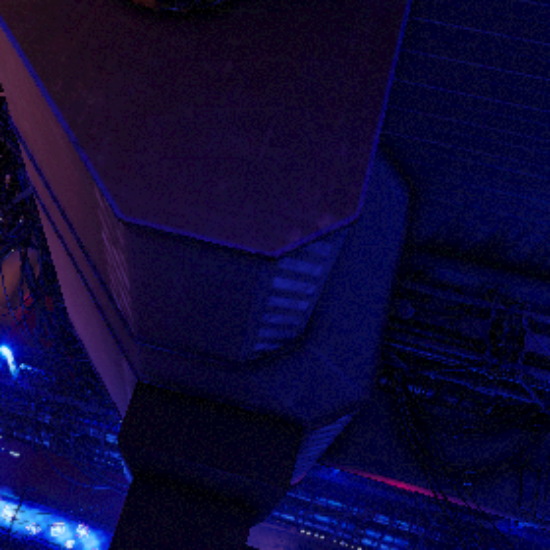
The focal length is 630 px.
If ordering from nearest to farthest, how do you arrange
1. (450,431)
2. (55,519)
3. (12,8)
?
(12,8), (450,431), (55,519)

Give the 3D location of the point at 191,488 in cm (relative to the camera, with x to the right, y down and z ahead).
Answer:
(-140, 360, 1009)

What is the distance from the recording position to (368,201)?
1194cm

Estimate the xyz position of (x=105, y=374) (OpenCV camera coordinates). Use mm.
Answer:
(-4217, 2458, 14933)

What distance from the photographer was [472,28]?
10629 millimetres

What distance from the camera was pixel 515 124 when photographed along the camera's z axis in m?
11.8

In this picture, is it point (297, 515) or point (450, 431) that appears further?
point (297, 515)

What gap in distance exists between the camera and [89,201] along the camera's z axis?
8.09 metres

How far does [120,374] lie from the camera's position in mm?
12350

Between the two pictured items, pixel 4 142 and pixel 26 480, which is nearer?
pixel 4 142

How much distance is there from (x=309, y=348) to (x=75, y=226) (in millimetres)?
4106

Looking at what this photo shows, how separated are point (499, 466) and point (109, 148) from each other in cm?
1172

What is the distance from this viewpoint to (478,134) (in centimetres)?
1210

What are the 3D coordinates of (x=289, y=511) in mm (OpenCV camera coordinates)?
(670, 11034, 28342)

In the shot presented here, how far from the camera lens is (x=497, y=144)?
12.2 metres

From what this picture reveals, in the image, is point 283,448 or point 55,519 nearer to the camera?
point 283,448

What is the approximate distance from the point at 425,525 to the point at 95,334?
20.1m

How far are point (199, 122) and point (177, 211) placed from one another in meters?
1.26

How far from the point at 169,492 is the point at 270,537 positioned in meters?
30.6

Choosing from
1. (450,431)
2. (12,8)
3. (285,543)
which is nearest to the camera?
(12,8)

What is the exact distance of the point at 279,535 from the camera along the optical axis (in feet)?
124

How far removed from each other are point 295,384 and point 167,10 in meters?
5.40

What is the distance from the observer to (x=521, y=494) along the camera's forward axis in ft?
47.4
